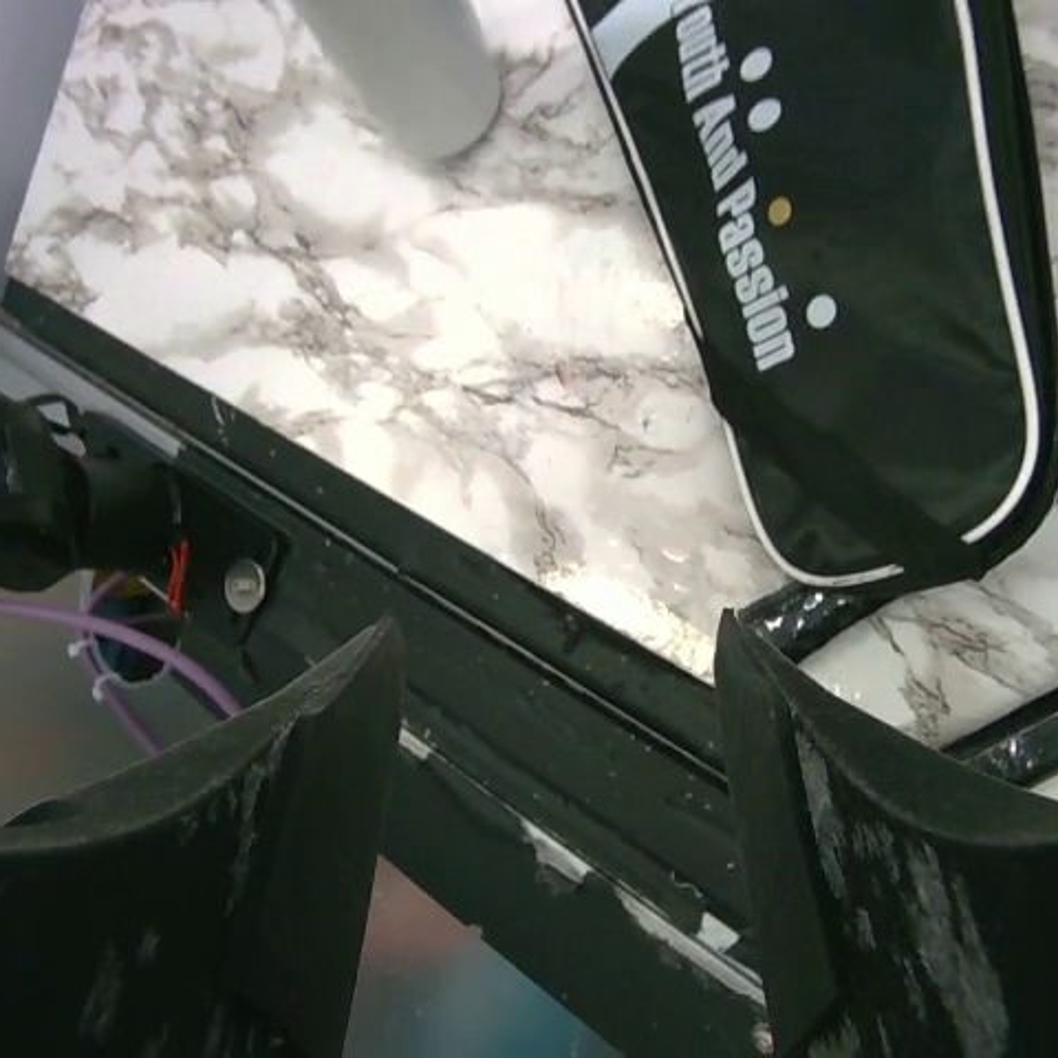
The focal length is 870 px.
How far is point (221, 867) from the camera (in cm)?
7.7
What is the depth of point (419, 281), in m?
0.438
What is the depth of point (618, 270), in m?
0.386
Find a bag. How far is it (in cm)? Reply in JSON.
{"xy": [834, 155], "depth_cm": 28.9}
